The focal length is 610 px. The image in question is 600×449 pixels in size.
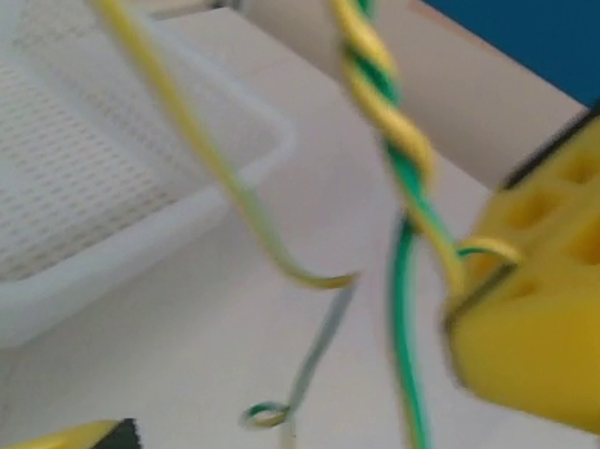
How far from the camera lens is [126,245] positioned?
0.336m

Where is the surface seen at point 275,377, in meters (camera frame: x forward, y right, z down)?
(0.424, -0.016, 0.107)

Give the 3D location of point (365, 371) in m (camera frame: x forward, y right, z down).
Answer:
(0.448, 0.050, 0.110)

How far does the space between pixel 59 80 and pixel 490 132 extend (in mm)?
461

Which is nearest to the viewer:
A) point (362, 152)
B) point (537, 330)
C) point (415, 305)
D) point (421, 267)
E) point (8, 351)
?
point (537, 330)

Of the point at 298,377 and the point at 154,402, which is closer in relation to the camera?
the point at 154,402

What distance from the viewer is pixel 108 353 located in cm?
40.3

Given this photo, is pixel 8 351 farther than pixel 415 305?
No

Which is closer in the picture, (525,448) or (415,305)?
(525,448)

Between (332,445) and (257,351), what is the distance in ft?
0.276

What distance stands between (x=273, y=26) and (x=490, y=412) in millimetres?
589

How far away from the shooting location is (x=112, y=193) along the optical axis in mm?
497

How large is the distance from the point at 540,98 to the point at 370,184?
0.223 meters

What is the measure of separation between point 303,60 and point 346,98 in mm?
83

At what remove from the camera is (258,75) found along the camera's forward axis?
2.302ft

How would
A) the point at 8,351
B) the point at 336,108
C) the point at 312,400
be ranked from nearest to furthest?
the point at 8,351
the point at 312,400
the point at 336,108

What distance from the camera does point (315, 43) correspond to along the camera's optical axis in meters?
0.799

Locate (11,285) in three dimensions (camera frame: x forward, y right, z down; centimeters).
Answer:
(29.7, -13.3, 2.8)

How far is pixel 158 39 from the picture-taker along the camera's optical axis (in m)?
0.495

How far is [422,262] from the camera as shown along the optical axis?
1.819 ft

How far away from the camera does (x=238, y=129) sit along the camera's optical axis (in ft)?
1.550

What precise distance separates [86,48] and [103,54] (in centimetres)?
1.9

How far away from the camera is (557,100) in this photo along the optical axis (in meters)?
0.638
